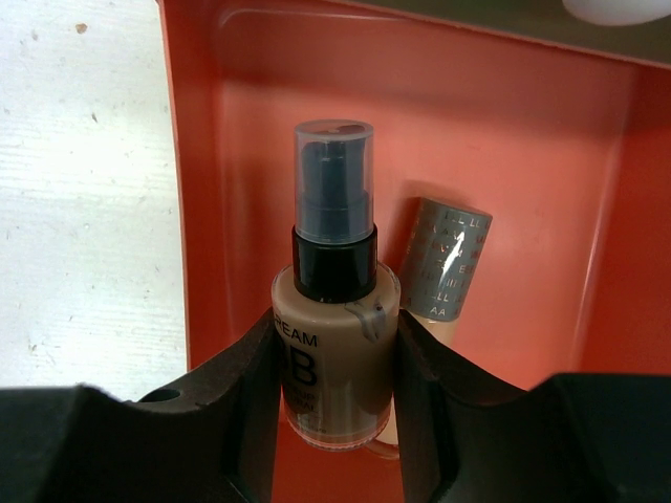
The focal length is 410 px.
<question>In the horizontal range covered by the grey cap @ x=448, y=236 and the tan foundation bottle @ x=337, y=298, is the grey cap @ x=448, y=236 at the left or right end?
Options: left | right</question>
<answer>right</answer>
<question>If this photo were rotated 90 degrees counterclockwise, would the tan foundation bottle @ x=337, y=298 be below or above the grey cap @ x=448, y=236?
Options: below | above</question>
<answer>below</answer>
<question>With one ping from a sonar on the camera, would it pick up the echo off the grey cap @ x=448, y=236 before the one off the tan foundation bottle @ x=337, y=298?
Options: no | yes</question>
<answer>no</answer>
